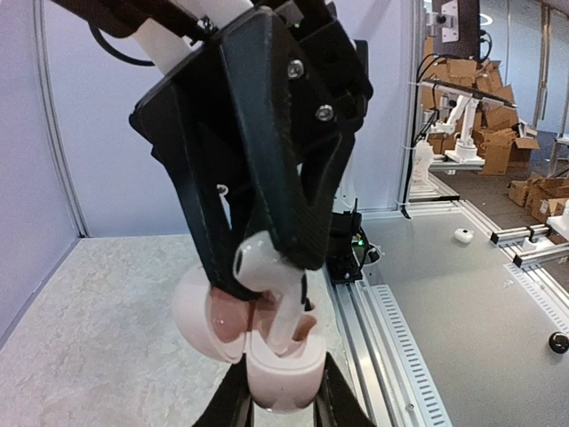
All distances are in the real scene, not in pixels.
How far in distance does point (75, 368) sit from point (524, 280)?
0.967 m

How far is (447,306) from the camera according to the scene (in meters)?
0.525

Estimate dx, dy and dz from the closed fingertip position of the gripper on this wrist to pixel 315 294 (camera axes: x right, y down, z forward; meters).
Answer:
(0.066, 0.116, 0.498)

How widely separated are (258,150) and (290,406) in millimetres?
66

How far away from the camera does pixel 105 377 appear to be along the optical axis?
399 mm

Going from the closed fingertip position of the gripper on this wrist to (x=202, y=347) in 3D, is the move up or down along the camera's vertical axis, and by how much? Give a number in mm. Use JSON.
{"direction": "up", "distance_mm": 17}

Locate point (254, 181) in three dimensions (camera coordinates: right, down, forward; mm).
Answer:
(-6, -7, 71)

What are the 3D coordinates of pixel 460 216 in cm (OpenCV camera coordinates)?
(55.9, 2.1, 83.5)

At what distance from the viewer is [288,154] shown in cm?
7.2

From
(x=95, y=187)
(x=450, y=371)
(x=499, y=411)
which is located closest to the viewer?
(x=499, y=411)

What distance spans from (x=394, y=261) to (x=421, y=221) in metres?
0.226

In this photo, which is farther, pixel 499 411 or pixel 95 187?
pixel 95 187

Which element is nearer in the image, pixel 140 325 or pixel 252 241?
pixel 252 241

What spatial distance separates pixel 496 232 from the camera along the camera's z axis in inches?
27.59

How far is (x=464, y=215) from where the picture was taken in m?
0.840

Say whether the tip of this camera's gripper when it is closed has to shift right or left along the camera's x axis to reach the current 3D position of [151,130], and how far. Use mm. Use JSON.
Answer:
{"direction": "left", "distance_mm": 45}

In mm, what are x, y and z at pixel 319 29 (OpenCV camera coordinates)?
(15, -71, 105)

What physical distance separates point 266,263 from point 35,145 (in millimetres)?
903

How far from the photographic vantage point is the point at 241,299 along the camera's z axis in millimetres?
74

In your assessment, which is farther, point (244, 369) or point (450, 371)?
point (450, 371)

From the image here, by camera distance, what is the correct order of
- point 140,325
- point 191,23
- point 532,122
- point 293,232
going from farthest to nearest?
point 532,122 → point 140,325 → point 191,23 → point 293,232

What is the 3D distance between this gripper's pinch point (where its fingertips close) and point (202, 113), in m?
0.093

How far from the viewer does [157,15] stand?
8.8 centimetres

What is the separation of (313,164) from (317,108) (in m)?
0.022

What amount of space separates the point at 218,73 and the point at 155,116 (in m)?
0.028

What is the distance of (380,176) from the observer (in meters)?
0.848

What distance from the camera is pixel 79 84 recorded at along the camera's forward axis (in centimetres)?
65.9
